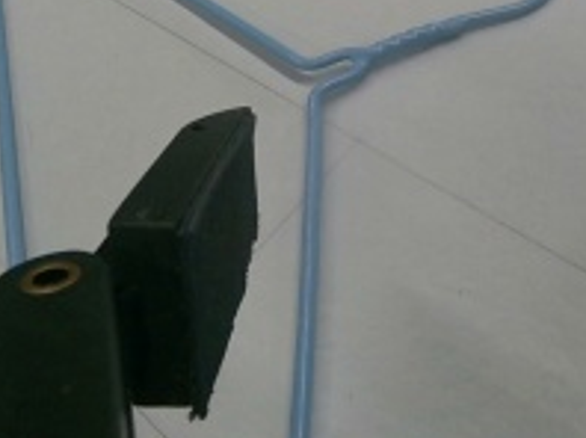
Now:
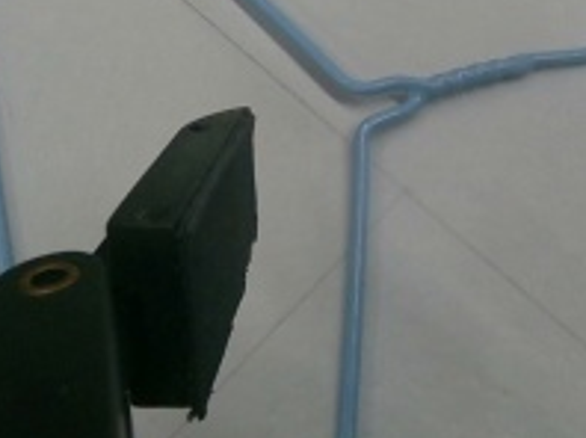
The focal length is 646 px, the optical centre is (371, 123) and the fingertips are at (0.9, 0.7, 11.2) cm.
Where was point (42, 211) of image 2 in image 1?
[51, 203]
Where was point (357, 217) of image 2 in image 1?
[311, 168]
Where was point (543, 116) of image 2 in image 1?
[479, 64]
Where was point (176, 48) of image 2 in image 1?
[164, 67]
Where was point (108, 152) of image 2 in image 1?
[107, 150]
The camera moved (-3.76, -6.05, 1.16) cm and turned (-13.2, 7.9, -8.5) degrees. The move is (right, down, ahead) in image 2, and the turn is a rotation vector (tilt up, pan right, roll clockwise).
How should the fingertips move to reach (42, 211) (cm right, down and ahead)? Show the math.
Match in image 1: (51, 203)
Lens distortion: small
With the camera's turn undone = (51, 203) rotated by (13.2, -7.9, 8.5) degrees = (-69, -6)
Parallax in y = -6 − 211 = -217 px
Pixels from centre = -6 − 123 = -129 px
Depth = (focal length × move down − pixels from centre × move ahead) / parallax = (646 × (-6.05) − (-129) × 1.16) / (-217) = (-3908.3 − (-149.64)) / (-217) = -3758.66 / (-217) = 17.3 cm
Right of the camera = (x − centre x) × depth / focal length = (42 − 371) × 17.3 / 646 = -8.8 cm
Down from the camera = (y − centre y) × depth / focal length = (211 − 123) × 17.3 / 646 = 2.4 cm
Offset = (right, down, depth) − fingertips = (-8.8, 2.4, 17.3) − (0.9, 0.7, 11.2) = (-9.7, 1.7, 6.1) cm
Would closing now pinch that exact spot? no
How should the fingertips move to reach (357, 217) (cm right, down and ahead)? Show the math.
Match in image 1: (311, 168)
Lens distortion: small
With the camera's turn undone = (311, 168) rotated by (13.2, -7.9, 8.5) degrees = (223, 1)
Parallax in y = 1 − 217 = -216 px
Pixels from centre = 1 − 123 = -122 px
Depth = (focal length × move down − pixels from centre × move ahead) / parallax = (646 × (-6.05) − (-122) × 1.16) / (-216) = (-3908.3 − (-141.52)) / (-216) = -3766.78 / (-216) = 17.4 cm
Right of the camera = (x − centre x) × depth / focal length = (357 − 371) × 17.4 / 646 = -0.4 cm
Down from the camera = (y − centre y) × depth / focal length = (217 − 123) × 17.4 / 646 = 2.5 cm
Offset = (right, down, depth) − fingertips = (-0.4, 2.5, 17.4) − (0.9, 0.7, 11.2) = (-1.3, 1.8, 6.2) cm
Would closing now pinch that exact spot? no
